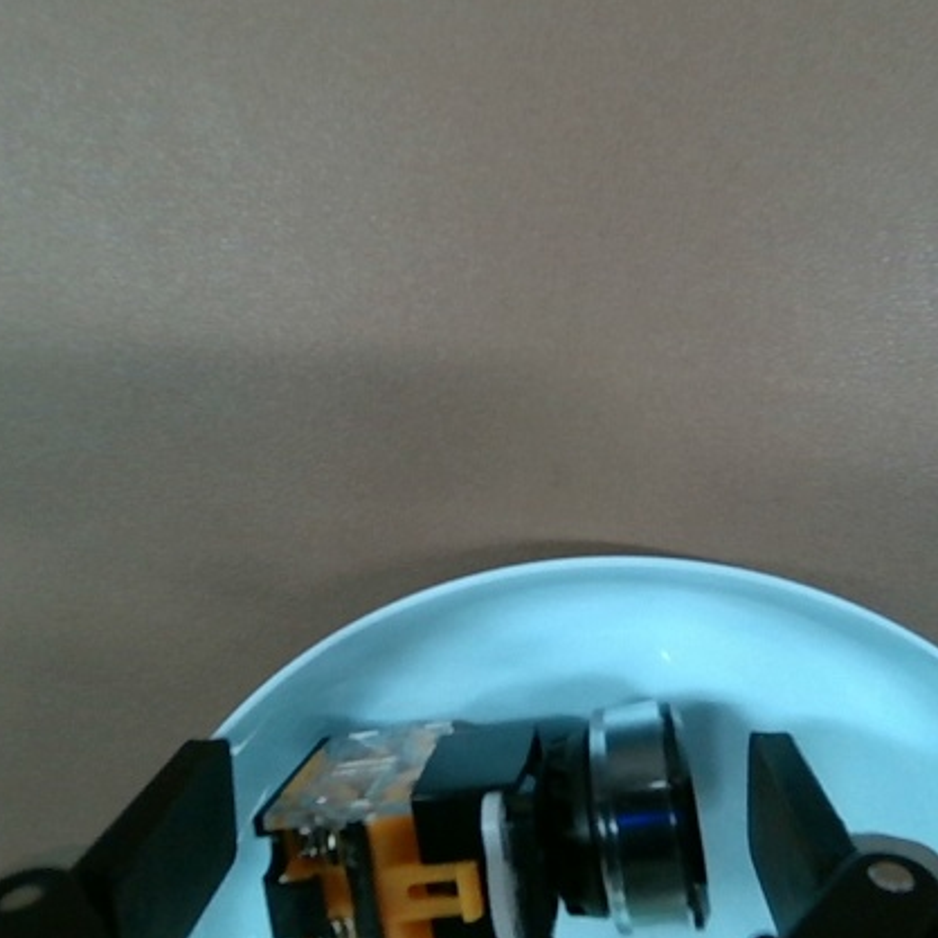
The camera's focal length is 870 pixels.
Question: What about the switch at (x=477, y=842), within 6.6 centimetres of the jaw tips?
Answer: Yes

